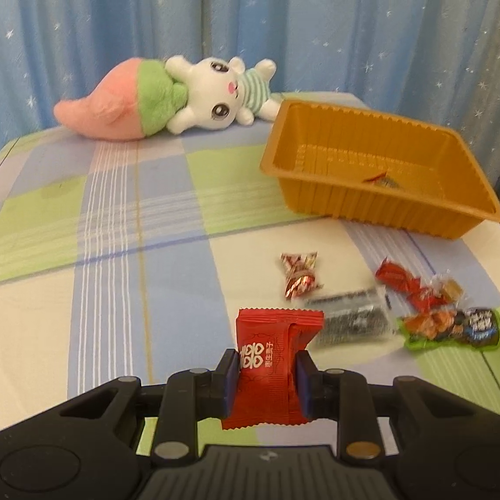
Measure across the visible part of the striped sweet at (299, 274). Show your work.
Real span ≈ 2.7 cm
Edge pixels: (285, 276), (315, 273)
Apparent span = √((315 - 285)² + (276 - 273)²) = 30 px
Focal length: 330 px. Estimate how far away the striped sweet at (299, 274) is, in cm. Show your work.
Depth = focal length · real span / apparent span = 330 · 2.7 / 30 = 29.7 cm
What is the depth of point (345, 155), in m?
0.450
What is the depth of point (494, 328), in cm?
25.2
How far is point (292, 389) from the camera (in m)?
0.132
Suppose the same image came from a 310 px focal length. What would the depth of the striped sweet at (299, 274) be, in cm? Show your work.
Depth = focal length · real span / apparent span = 310 · 2.7 / 30 = 27.9 cm
